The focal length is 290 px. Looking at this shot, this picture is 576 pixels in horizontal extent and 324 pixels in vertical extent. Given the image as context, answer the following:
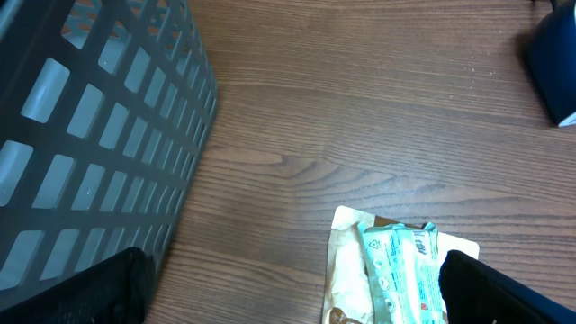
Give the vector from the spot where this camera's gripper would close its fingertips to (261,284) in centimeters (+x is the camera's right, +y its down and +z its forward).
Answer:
(-3.0, 10.1, 22.6)

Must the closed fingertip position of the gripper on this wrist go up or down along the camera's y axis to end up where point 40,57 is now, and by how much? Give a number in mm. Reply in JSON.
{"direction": "up", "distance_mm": 79}

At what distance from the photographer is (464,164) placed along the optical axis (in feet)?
1.09

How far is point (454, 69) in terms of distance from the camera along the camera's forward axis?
1.173 feet

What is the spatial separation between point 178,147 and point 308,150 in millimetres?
146

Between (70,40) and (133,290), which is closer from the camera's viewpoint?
(133,290)

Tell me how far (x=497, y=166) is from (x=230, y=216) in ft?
1.01

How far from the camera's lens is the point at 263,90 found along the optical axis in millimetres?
371

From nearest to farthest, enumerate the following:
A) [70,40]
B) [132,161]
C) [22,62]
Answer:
1. [22,62]
2. [70,40]
3. [132,161]

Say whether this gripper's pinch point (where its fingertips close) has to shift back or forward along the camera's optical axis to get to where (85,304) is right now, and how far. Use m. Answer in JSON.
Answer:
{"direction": "back", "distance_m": 0.027}

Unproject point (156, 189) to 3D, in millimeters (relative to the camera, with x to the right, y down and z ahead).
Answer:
(-119, 24, 261)

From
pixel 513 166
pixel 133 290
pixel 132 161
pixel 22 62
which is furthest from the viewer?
pixel 513 166

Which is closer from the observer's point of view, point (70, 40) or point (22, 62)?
point (22, 62)

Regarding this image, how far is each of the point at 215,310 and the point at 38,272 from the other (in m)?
0.20

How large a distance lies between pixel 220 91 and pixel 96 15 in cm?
22.2

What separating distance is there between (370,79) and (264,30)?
15.6 centimetres

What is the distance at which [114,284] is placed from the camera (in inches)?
3.08

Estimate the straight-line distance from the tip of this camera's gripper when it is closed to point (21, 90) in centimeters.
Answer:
13.0

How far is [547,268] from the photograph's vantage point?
30.3 cm

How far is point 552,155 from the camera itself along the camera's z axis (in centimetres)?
32.6

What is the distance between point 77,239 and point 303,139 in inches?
9.50

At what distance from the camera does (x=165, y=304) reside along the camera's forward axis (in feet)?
1.06

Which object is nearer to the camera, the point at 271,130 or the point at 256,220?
the point at 256,220

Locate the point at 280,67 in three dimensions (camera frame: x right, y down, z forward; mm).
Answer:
(-12, -122, 376)

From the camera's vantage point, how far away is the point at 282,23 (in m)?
0.39

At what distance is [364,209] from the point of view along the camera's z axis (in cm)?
33.0

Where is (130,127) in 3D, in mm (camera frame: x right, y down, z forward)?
(-109, -24, 199)
